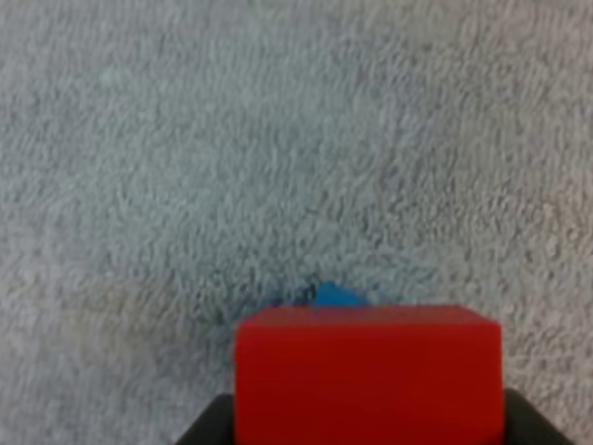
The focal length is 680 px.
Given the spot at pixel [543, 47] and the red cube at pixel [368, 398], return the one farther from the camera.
the spot at pixel [543, 47]

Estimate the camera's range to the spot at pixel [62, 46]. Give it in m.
0.187 m

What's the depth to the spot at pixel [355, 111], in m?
0.186 m

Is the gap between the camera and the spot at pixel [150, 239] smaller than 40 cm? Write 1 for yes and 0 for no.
1

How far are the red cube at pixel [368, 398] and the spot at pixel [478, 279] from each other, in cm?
9.5 cm

